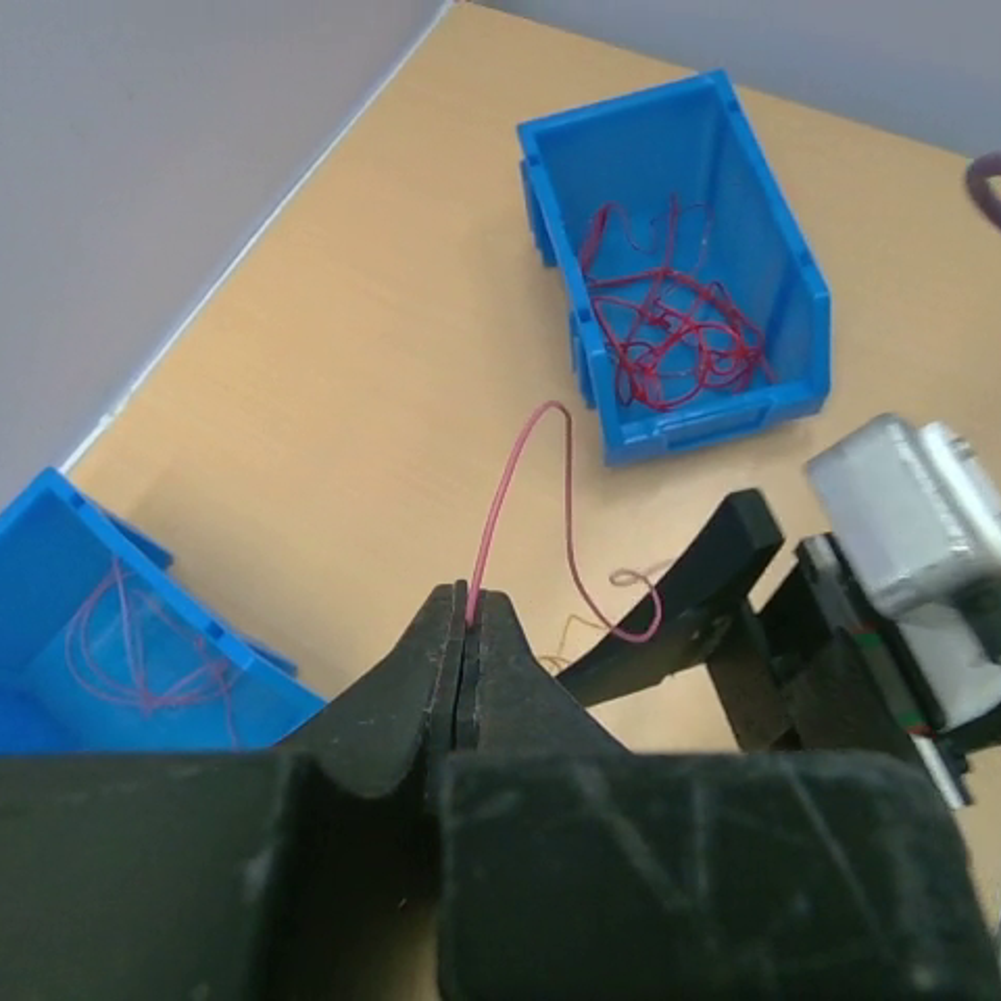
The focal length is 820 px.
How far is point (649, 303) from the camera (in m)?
0.629
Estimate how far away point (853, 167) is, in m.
0.660
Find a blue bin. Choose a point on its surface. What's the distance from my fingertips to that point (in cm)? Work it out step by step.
Where the fingertips would meet: pixel (472, 601), depth ≈ 14.9 cm
Blue bin: pixel (676, 140), depth ≈ 59.7 cm
Forward = object depth − fingertip depth = 59.7 − 14.9 = 44.8 cm
Right of the fingertips ≈ 13.3 cm
Down from the fingertips ≈ -28.9 cm
Distance = √(forward² + right² + down²) = √(44.8² + 13.3² + (-28.9)²) = 54.9 cm
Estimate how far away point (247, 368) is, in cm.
66.6
